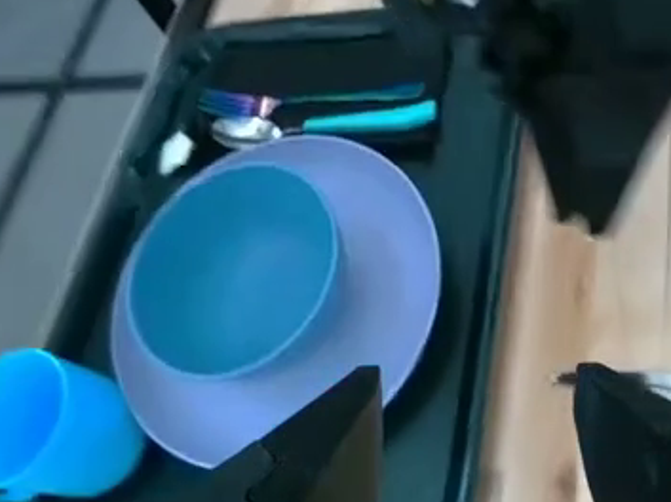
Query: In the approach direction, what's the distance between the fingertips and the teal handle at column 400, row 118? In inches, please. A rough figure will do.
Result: 16 inches.
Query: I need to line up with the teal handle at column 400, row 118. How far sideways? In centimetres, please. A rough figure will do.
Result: 3 centimetres left.
